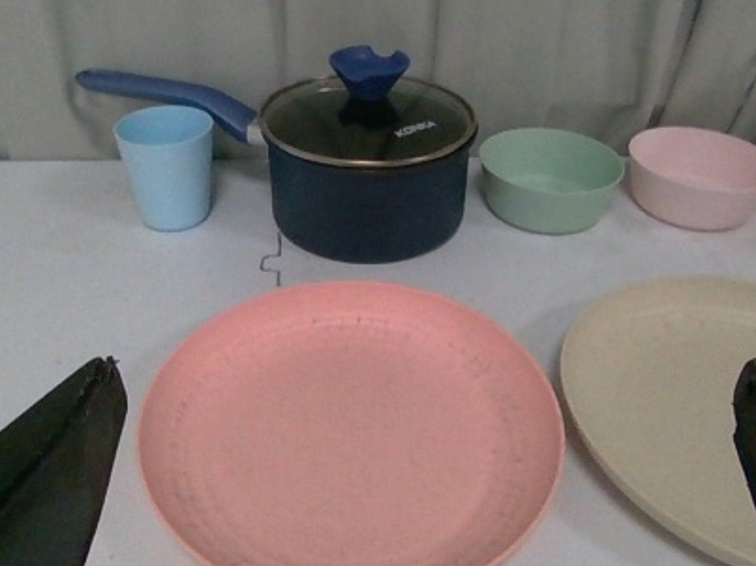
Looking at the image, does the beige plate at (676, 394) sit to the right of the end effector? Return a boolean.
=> True
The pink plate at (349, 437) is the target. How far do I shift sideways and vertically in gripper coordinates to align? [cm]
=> Left 0.6 cm, down 25.5 cm.
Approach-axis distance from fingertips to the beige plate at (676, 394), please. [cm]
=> 25.1 cm.
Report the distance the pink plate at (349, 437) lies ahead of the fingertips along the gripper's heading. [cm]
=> 22.4 cm.
